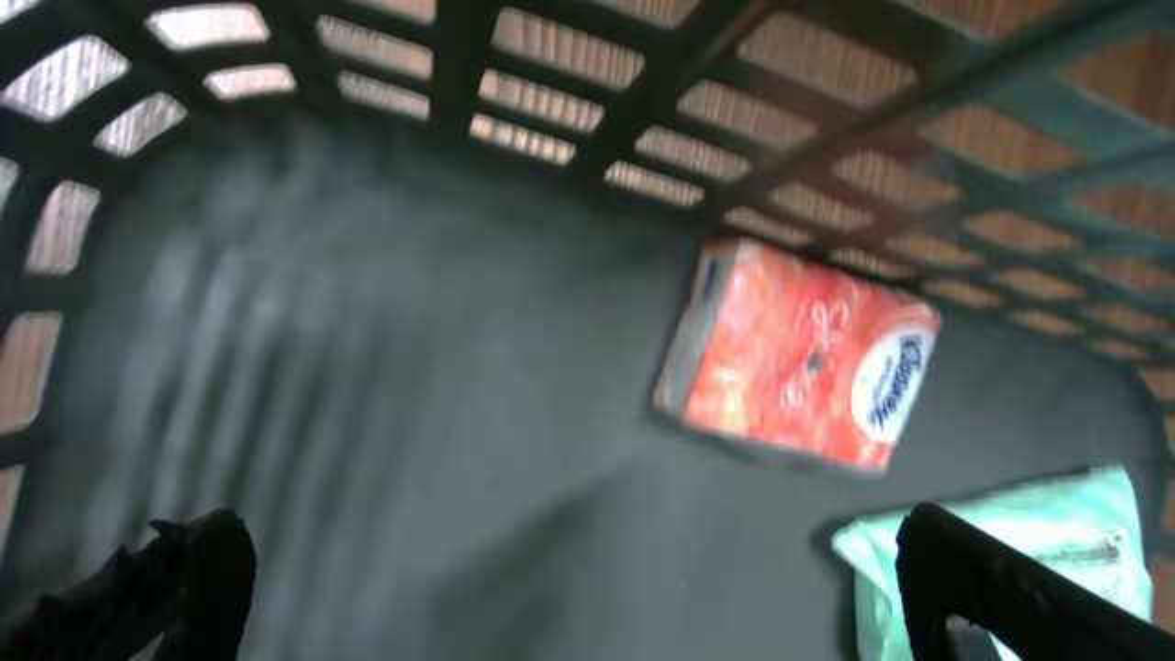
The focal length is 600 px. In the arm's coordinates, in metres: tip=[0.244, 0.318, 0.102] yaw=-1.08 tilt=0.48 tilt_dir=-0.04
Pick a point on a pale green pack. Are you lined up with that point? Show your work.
Pale green pack: pixel (1067, 516)
Where the gripper would land: (511, 429)
Gap right in the image ≈ 0.187 m
Gap up in the image ≈ -0.033 m
Image right, in the arm's axes = (cos(yaw), sin(yaw)) = (cos(-1.08), sin(-1.08)) = (0.471, -0.882)
Image up, in the arm's axes = (-sin(yaw), cos(yaw)) = (0.882, 0.471)
Move = gap right · image right + gap up · image up = 0.187 · (0.471, -0.882) + (-0.033) · (0.882, 0.471) = (0.059, -0.180) m
Target = tip + move = (0.244, 0.318) + (0.059, -0.180) = (0.303, 0.138) m
Distance to move = √(0.059² + (-0.180)²) = 0.189 m
Lined up (within 0.02 m)? 0.189 ≥ 0.02, so no
